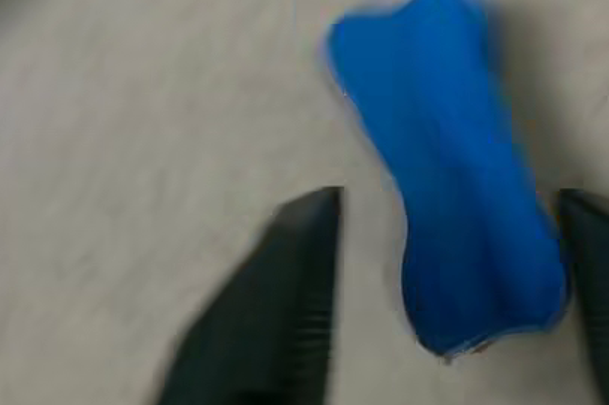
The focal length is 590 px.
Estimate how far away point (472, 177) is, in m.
0.109
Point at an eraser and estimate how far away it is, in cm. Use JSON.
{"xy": [445, 190], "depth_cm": 11.1}
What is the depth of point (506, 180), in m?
0.106
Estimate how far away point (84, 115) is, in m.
0.167
